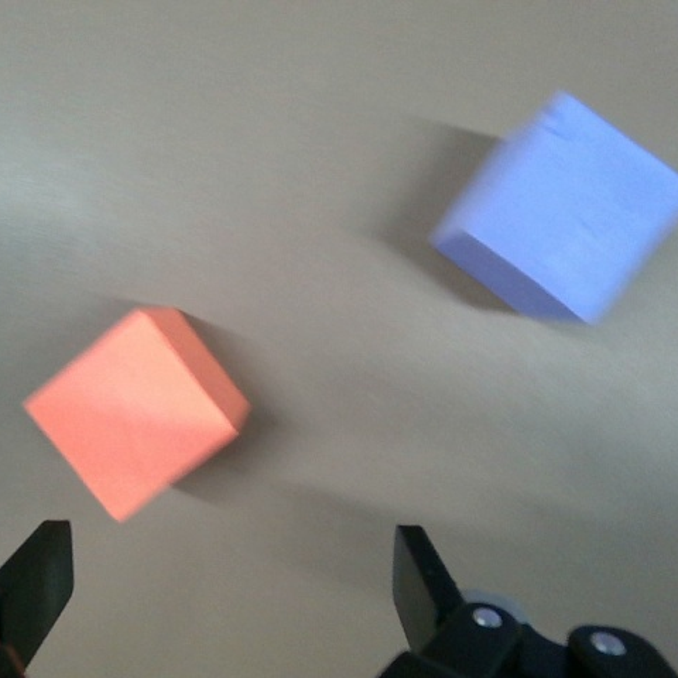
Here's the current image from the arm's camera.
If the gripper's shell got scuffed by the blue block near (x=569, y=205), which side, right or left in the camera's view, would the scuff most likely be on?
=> right
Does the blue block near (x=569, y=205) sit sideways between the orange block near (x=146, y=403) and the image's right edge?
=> yes
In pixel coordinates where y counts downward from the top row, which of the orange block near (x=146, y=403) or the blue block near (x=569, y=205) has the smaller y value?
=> the blue block
